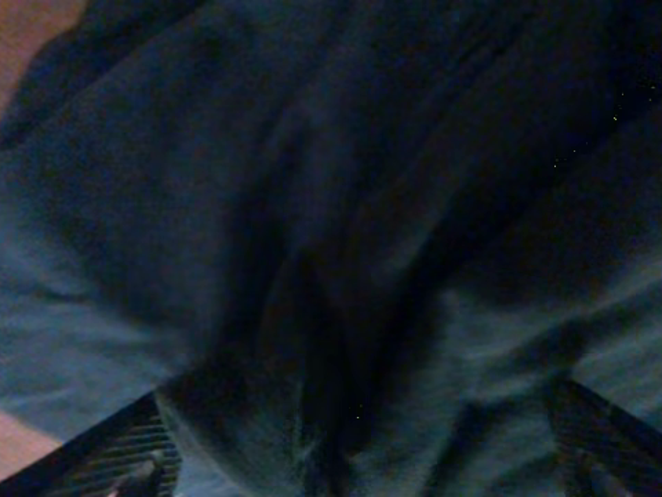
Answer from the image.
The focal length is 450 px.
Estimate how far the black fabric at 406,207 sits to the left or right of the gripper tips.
right: 0.3 inches
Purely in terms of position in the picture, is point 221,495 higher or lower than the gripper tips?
lower
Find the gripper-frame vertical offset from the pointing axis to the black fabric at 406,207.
up: 1.6 inches
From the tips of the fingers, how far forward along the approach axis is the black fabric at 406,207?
0.5 inches
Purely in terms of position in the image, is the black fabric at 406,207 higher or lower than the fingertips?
higher
